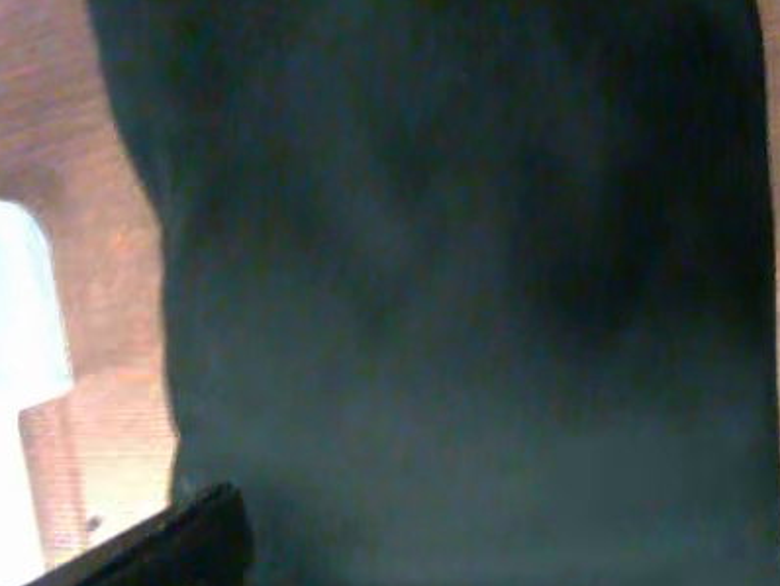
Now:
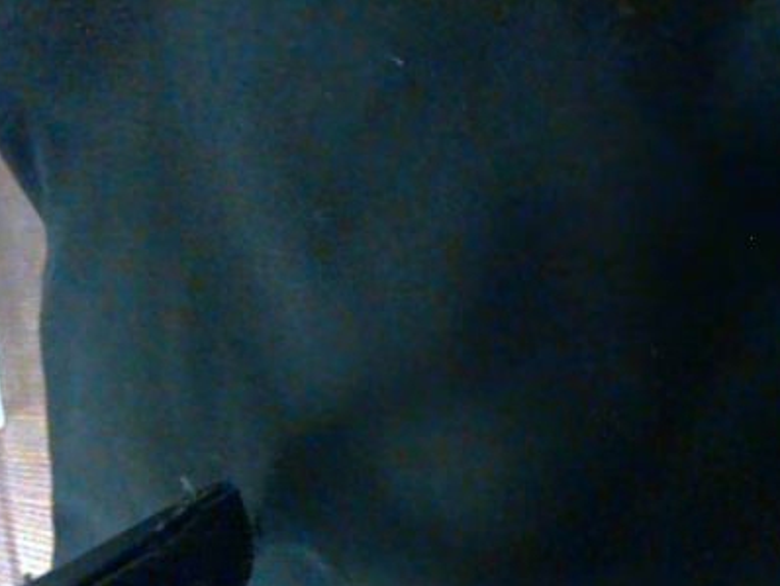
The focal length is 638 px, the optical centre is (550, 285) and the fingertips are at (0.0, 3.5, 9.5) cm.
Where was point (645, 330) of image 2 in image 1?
[607, 247]
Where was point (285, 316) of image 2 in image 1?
[373, 258]
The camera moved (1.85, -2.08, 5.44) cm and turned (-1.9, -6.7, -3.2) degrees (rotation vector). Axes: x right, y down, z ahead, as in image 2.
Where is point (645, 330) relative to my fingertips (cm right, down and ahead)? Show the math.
In image 1: (607, 247)
Lens distortion: small
Corrected for the turn = (607, 247) rotated by (1.9, 6.7, 3.2) degrees = (686, 230)
Disparity in y = 230 - 330 = -100 px
Pixels from centre = 230 - 285 = -55 px
Depth = (focal length * move down - pixels from centre * move ahead) / disparity = (638 * (-2.08) - (-55) * 5.44) / (-100) = (-1327.04 - (-299.2)) / (-100) = -1027.84 / (-100) = 10.3 cm
Right of the camera = (x - centre x) * depth / focal length = (645 - 550) * 10.3 / 638 = 1.5 cm
Down from the camera = (y - centre y) * depth / focal length = (330 - 285) * 10.3 / 638 = 0.7 cm
From the fingertips = (right, down, depth) - fingertips = (1.5, 0.7, 10.3) - (0.0, 3.5, 9.5) = (1.5, -2.8, 0.8) cm
Between the fingers? no
